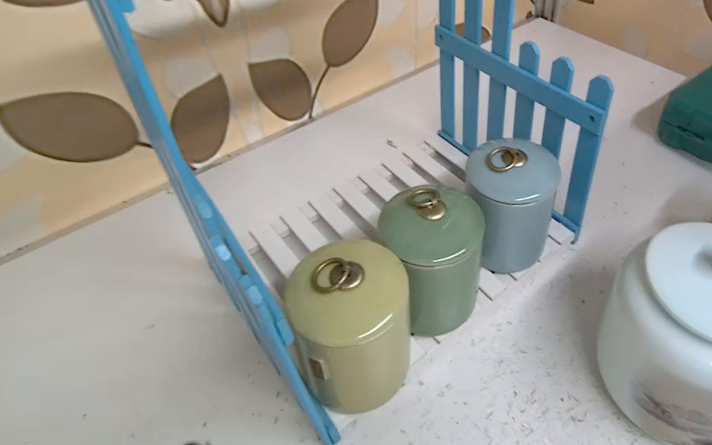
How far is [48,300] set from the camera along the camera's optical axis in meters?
0.498

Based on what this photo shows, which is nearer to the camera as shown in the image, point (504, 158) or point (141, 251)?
point (504, 158)

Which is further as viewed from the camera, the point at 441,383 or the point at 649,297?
the point at 441,383

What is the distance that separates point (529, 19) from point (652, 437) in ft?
2.496

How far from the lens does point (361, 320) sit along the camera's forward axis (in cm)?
30.3

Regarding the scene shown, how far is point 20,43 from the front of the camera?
487 millimetres

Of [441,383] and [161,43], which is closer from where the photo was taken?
[441,383]

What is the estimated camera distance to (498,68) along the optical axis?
17.18 inches

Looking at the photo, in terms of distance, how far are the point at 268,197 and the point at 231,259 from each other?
0.947 feet

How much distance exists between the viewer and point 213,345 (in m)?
0.438

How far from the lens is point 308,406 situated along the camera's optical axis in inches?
12.63

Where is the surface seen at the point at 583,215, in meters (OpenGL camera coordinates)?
(0.222, 0.006, -0.438)

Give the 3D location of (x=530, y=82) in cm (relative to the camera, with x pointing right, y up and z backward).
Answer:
(15.8, 11.8, -40.7)

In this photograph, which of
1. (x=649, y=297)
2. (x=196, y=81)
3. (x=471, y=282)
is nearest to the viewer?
(x=649, y=297)

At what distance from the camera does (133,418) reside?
1.325ft

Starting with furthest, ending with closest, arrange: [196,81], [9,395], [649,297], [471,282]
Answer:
[196,81] > [9,395] > [471,282] > [649,297]

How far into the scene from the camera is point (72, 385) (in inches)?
17.01

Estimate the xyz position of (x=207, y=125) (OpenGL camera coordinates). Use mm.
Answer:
(-167, 110, -623)

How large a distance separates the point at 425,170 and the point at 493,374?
0.771 ft

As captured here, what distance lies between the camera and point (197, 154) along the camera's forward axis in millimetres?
632

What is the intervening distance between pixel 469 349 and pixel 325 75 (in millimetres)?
424

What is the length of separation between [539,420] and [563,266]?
0.483 ft

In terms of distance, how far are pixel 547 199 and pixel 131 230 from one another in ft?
1.362
